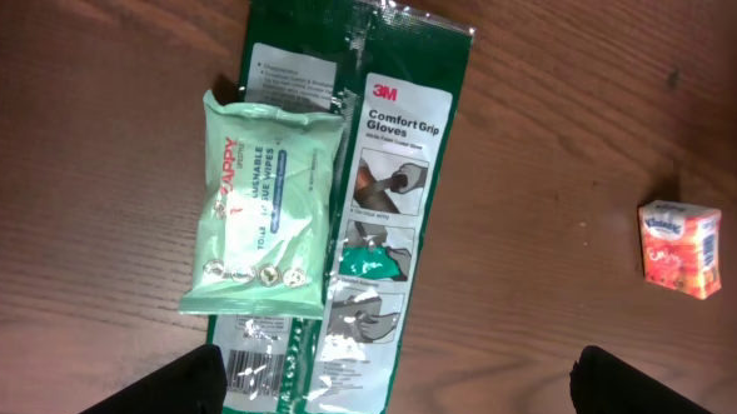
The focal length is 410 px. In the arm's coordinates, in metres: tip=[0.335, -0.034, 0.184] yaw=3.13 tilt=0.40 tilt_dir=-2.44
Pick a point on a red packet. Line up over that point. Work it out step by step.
Red packet: pixel (681, 225)
Going straight down, the gripper lands at: (315, 230)
Gap right in the image ≈ 0.281 m
Gap up in the image ≈ -0.008 m
Image right, in the arm's axes = (cos(yaw), sin(yaw)) = (cos(3.13), sin(3.13)) = (-1.000, 0.012)
Image up, in the arm's axes = (-sin(yaw), cos(yaw)) = (-0.012, -1.000)
Move = gap right · image right + gap up · image up = 0.281 · (-1.000, 0.012) + (-0.008) · (-0.012, -1.000) = (-0.281, 0.011) m
New position = tip + move = (0.335, -0.034) + (-0.281, 0.011) = (0.054, -0.023) m
Distance to move = √((-0.281)² + 0.011²) = 0.281 m
Lined up before moving (within 0.02 m)? 0.281 ≥ 0.02, so no
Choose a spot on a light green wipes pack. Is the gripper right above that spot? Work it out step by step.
Light green wipes pack: pixel (272, 145)
Going straight down, the gripper lands at: (315, 230)
Gap right in the image ≈ -0.023 m
Gap up in the image ≈ 0.050 m
Image right, in the arm's axes = (cos(yaw), sin(yaw)) = (cos(3.13), sin(3.13)) = (-1.000, 0.012)
Image up, in the arm's axes = (-sin(yaw), cos(yaw)) = (-0.012, -1.000)
Move = gap right · image right + gap up · image up = -0.023 · (-1.000, 0.012) + 0.050 · (-0.012, -1.000) = (0.022, -0.050) m
New position = tip + move = (0.335, -0.034) + (0.022, -0.050) = (0.357, -0.084) m
Distance to move = √(0.022² + (-0.050)²) = 0.055 m
Lined up (within 0.02 m)? 0.055 ≥ 0.02, so no
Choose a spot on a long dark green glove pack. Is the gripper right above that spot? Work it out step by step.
Long dark green glove pack: pixel (360, 60)
Going straight down, the gripper lands at: (315, 230)
Gap right in the image ≈ 0.032 m
Gap up in the image ≈ 0.101 m
Image right, in the arm's axes = (cos(yaw), sin(yaw)) = (cos(3.13), sin(3.13)) = (-1.000, 0.012)
Image up, in the arm's axes = (-sin(yaw), cos(yaw)) = (-0.012, -1.000)
Move = gap right · image right + gap up · image up = 0.032 · (-1.000, 0.012) + 0.101 · (-0.012, -1.000) = (-0.033, -0.101) m
New position = tip + move = (0.335, -0.034) + (-0.033, -0.101) = (0.302, -0.135) m
Distance to move = √((-0.033)² + (-0.101)²) = 0.106 m
Lined up (within 0.02 m)? 0.106 ≥ 0.02, so no
